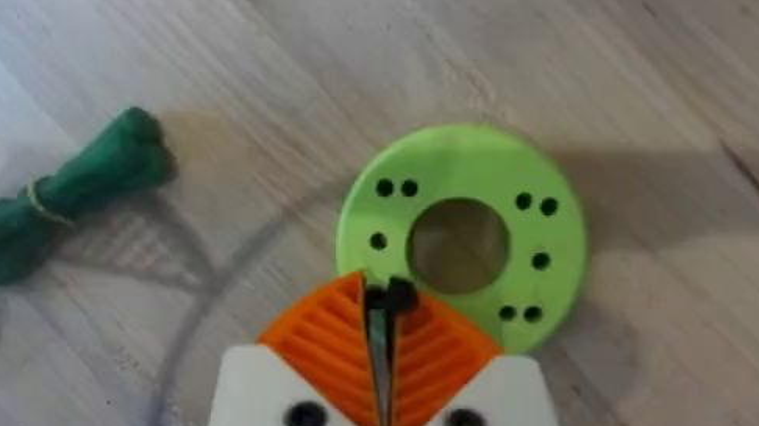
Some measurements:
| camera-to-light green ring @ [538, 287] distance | 0.166 metres. |
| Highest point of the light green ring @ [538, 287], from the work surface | 0.057 metres. |
